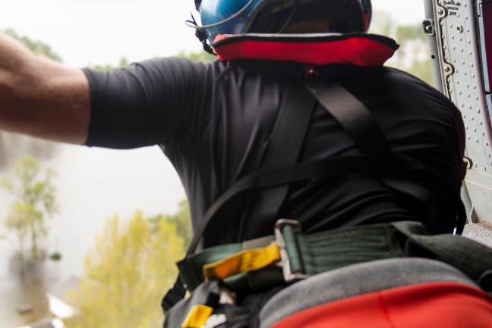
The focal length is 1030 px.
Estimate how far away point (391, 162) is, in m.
1.519
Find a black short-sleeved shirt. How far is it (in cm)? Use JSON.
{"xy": [242, 127], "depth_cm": 152.6}
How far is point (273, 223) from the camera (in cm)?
149.8
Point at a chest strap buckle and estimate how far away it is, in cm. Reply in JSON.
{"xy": [289, 250], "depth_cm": 143.8}
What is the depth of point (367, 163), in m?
1.508
